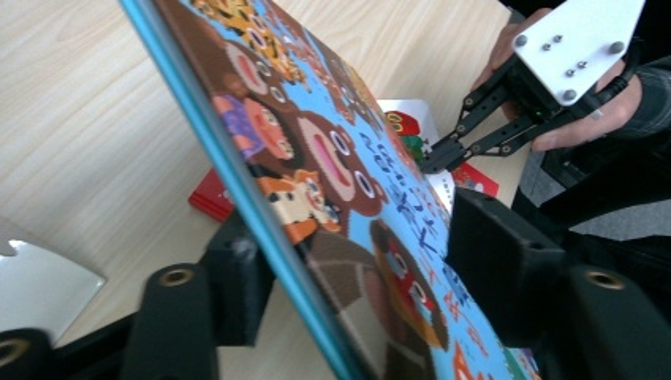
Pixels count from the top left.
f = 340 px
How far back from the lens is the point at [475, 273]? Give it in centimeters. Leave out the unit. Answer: 9.2
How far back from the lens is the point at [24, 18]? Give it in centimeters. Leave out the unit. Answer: 26.1
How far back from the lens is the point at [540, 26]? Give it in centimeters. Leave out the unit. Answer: 20.6
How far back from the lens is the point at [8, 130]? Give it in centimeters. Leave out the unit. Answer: 23.7
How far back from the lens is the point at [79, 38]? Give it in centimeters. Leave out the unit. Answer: 27.0
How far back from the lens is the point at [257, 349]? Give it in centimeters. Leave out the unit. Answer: 24.9
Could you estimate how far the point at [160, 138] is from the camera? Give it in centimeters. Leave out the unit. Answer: 26.9
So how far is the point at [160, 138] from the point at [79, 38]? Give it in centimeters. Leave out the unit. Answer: 10.3
